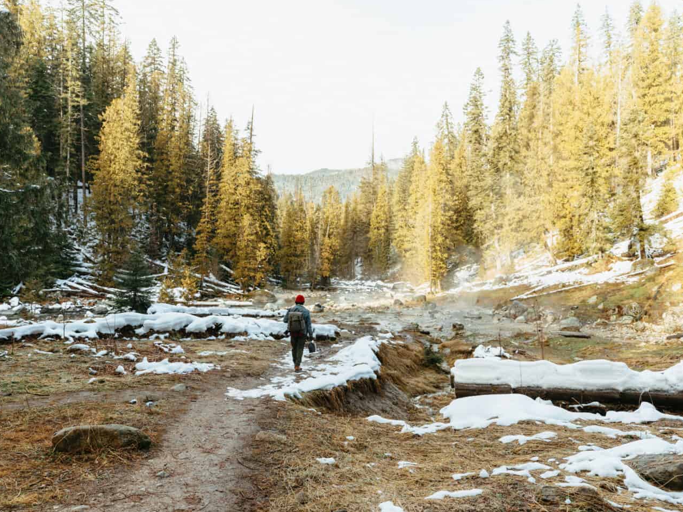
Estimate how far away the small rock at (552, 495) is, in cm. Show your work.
Edges: (538, 494), (564, 494)
Physical span ≈ 19.9 cm
Span in the image = 564 − 538 = 26 px
Focal length ≈ 380 px
Distance from the camera = focal length × physical span ÷ span in the image = 380 × 19.9 ÷ 26 = 290.8 cm
